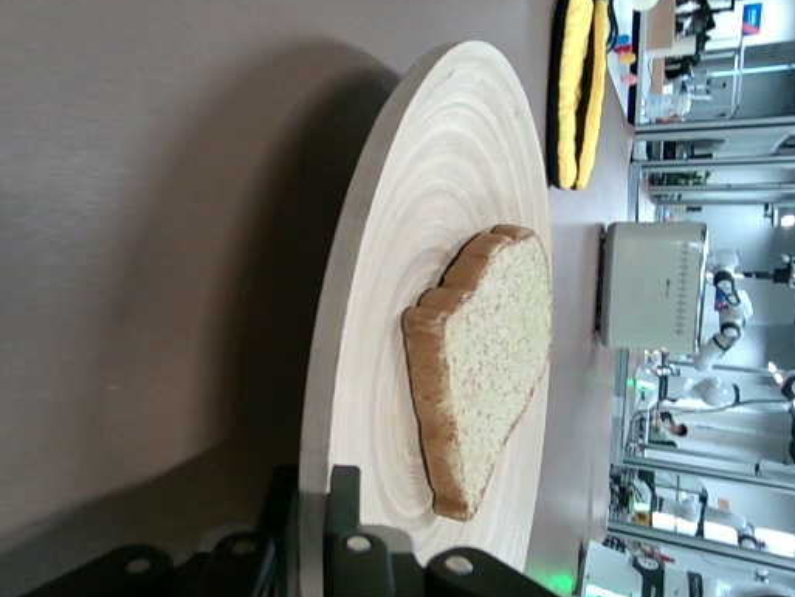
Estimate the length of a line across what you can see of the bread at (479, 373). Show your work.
Real size ~ 12.6 cm
Endpoints: (473, 239), (485, 490)
Size in pixels = sqrt((485 - 473)**2 + (490 - 239)**2) = 251 px
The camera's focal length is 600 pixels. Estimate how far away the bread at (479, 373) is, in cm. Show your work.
Depth = focal length * real size / size in pixels = 600 * 12.6 / 251 = 30.1 cm
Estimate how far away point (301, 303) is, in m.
0.214
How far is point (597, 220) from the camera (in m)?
1.077
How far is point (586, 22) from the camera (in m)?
0.675
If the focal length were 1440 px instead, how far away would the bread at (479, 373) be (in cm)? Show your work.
Depth = focal length * real size / size in pixels = 1440 * 12.6 / 251 = 72.3 cm
